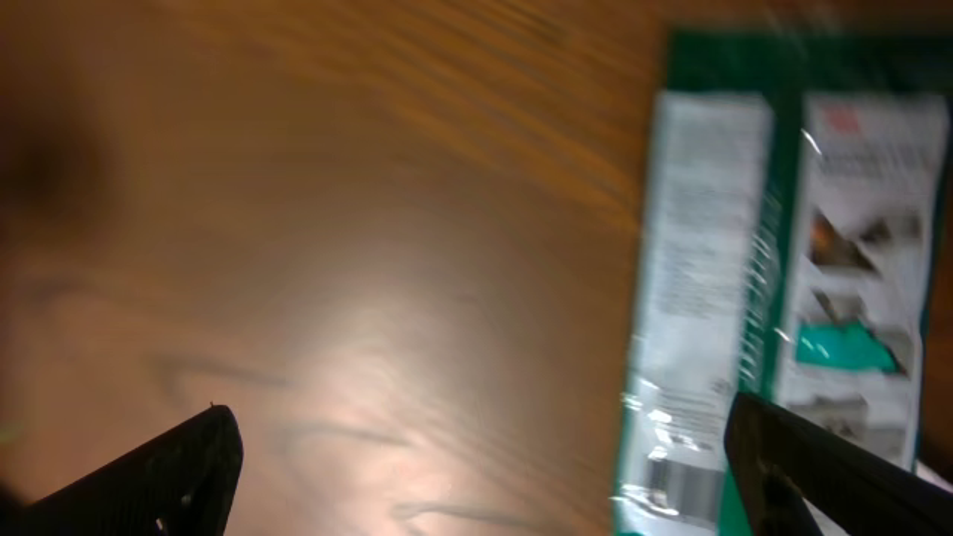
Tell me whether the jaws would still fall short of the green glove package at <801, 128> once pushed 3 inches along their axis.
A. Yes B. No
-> A. Yes
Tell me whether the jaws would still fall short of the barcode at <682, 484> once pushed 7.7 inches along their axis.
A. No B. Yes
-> A. No
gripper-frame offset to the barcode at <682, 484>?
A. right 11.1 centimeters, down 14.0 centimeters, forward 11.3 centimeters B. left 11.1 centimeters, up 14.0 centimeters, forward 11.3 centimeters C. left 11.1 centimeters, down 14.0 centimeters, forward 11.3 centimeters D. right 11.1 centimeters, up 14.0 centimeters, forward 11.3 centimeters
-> A. right 11.1 centimeters, down 14.0 centimeters, forward 11.3 centimeters
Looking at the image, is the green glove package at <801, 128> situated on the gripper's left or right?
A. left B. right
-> B. right
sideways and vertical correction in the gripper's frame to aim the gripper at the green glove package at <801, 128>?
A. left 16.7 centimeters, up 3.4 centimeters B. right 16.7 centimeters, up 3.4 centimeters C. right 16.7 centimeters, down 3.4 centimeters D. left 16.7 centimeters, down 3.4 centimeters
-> B. right 16.7 centimeters, up 3.4 centimeters
